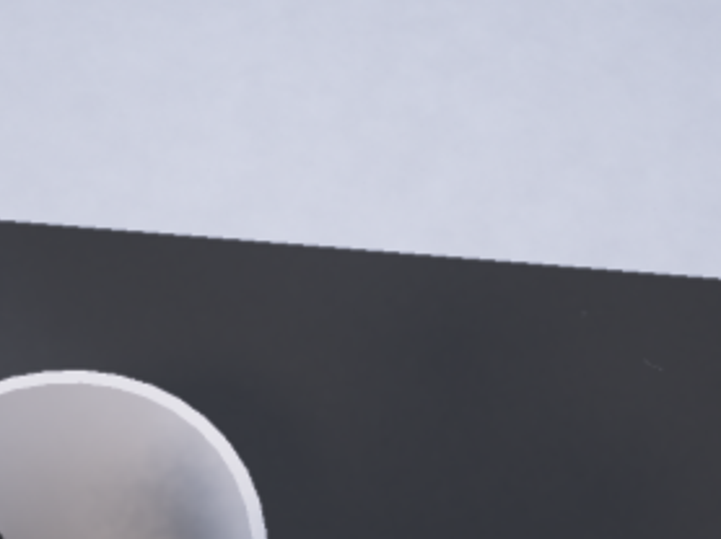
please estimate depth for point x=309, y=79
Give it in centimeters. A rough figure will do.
162 centimeters
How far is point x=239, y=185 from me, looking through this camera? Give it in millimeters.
1491 millimeters
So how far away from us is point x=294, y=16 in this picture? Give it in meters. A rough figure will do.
1.69 meters
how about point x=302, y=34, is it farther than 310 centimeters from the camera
nope
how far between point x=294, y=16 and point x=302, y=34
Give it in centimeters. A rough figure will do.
4 centimeters
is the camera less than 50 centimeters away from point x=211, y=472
yep
